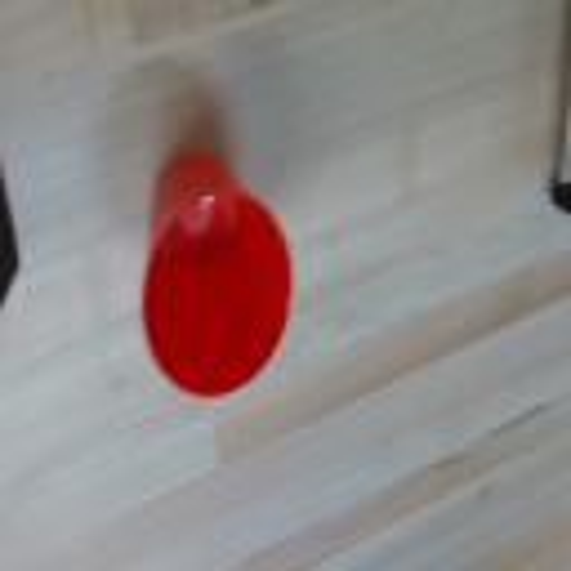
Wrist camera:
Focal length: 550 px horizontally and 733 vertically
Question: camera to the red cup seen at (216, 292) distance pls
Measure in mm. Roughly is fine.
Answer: 320

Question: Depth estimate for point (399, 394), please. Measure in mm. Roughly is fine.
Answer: 429

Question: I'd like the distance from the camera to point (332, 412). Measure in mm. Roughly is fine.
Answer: 408

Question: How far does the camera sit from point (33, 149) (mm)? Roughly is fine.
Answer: 288

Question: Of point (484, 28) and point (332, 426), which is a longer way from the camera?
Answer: point (332, 426)

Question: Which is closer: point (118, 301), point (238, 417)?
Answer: point (118, 301)

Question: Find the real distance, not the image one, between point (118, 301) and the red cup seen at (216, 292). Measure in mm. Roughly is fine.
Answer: 59

